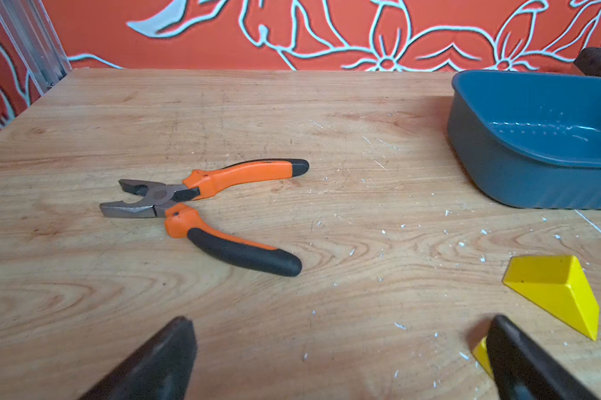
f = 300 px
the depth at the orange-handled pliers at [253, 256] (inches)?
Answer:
Approx. 7.8 inches.
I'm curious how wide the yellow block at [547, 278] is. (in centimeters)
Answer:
Approx. 3.7 centimeters.
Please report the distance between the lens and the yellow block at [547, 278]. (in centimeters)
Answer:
Approx. 19.7 centimeters.
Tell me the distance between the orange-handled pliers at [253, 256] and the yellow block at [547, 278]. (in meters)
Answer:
Approx. 0.196 meters.
